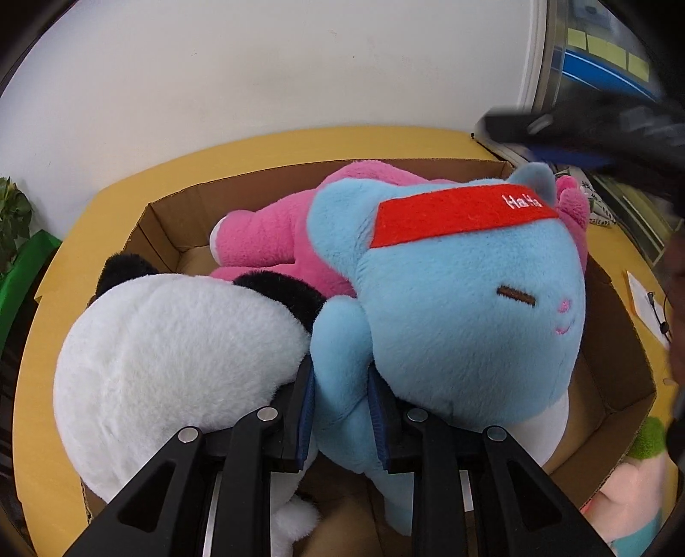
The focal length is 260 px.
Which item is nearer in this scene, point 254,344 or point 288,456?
point 288,456

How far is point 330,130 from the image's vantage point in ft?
1.81

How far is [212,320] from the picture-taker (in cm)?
8.5

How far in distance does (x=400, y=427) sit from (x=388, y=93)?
0.72 metres

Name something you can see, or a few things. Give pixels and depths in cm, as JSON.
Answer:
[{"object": "blue plush toy", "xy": [463, 309], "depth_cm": 7.5}, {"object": "pink plush", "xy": [274, 239], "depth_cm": 18.5}, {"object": "open cardboard box", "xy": [180, 214], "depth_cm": 24.5}]

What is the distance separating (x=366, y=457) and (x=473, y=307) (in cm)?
7.1

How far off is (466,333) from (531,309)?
0.082 ft

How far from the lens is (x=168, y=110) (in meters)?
0.42

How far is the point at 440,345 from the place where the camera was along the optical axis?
7.7cm

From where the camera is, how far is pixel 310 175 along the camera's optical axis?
0.25 metres

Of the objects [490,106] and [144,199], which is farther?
[490,106]

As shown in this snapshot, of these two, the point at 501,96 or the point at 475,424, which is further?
the point at 501,96

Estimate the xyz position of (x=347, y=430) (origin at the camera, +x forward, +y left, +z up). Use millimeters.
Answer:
(94, -4, -54)

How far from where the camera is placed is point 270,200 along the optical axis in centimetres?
26.0

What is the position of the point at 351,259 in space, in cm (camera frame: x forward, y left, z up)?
(10.5, -0.6, 1.4)

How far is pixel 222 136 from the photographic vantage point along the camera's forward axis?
52.4 cm

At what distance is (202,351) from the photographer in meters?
0.08

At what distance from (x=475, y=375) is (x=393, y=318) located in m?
0.03
